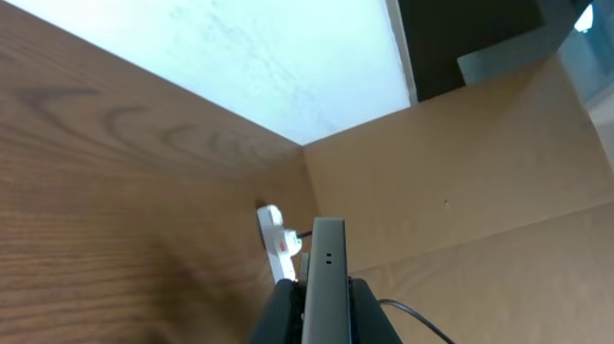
Prompt: Does the phone at (x=327, y=282) appear deeper in the image than the surface at (x=215, y=216)?
Response: no

Prompt: Is the camera closer to the surface at (x=245, y=124) than to the surface at (x=324, y=140)?
Response: yes

Prompt: Between the surface at (x=391, y=184) and the surface at (x=374, y=60), which is further from where the shot was taken?
Response: I think the surface at (x=391, y=184).

Prompt: Estimate the camera's range to the surface at (x=558, y=127). Answer in cm.
Response: I'd say 98.7 centimetres.

Prompt: Is the camera more than 160 centimetres away from the surface at (x=395, y=276)?
Response: no

Prompt: Estimate the real-world distance between the phone at (x=327, y=282) and the surface at (x=558, y=127). Answer in cm.
Response: It's about 111.9 centimetres.

